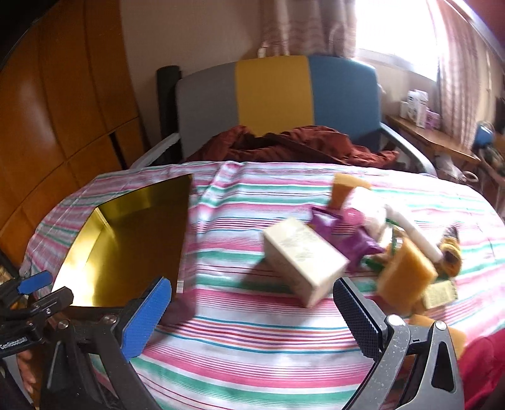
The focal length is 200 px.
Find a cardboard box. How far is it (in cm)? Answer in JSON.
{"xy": [309, 264], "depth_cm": 19.2}
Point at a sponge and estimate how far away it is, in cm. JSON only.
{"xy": [404, 279], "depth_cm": 15.7}
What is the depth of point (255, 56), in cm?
88.8
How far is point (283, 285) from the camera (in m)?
0.230
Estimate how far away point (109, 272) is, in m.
0.274
